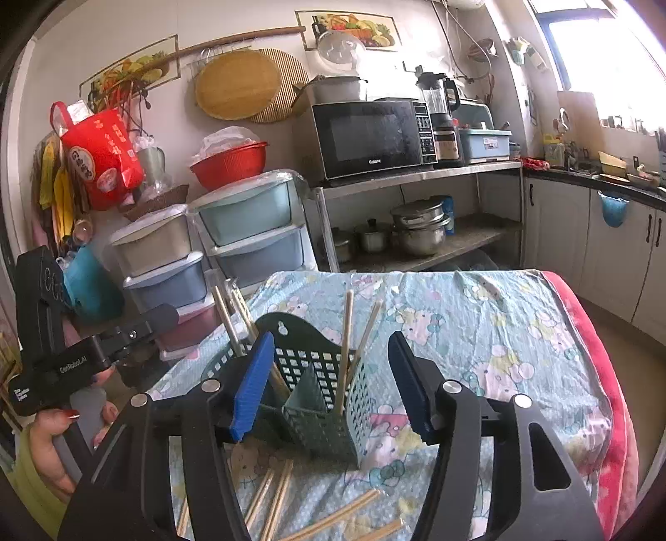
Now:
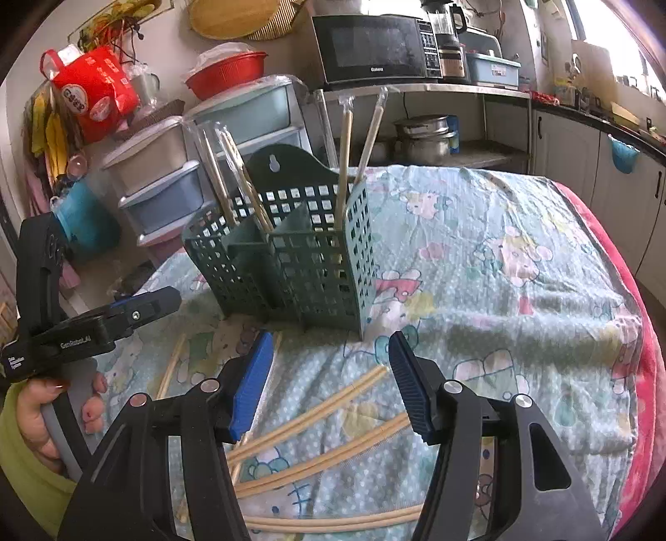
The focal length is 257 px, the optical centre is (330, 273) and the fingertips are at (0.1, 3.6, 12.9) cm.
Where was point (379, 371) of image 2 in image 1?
[373, 494]
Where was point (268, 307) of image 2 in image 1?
[280, 440]
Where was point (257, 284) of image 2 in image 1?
[269, 421]
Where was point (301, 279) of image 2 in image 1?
[308, 428]
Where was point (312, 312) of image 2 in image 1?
[318, 449]
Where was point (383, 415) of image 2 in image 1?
[375, 525]
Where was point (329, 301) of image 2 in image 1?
[332, 444]
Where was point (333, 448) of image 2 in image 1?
out of view
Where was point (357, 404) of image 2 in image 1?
[355, 517]
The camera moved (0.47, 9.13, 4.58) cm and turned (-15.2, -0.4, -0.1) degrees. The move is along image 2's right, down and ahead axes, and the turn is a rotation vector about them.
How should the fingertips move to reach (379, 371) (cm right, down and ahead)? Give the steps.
Same point in image 1: (373, 494)
Lens distortion: too large to triangulate
Depth by eye ≈ 19.2 cm
Right of the camera ≈ 3.9 cm
Down from the camera ≈ 7.9 cm
From the fingertips = (right, down, depth) − fingertips = (3.9, 7.9, 19.2) − (0.1, 3.6, 12.9) = (3.8, 4.3, 6.3) cm
Would closing now pinch that exact spot? no
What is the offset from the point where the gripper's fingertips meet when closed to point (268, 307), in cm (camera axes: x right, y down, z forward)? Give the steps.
Same point in image 1: (280, 440)
Lens distortion: too large to triangulate
Depth by eye ≈ 25.1 cm
Right of the camera ≈ -6.2 cm
Down from the camera ≈ 3.4 cm
From the fingertips = (right, down, depth) − fingertips = (-6.2, 3.4, 25.1) − (0.1, 3.6, 12.9) = (-6.3, -0.2, 12.2) cm
Would closing now pinch that exact spot? no
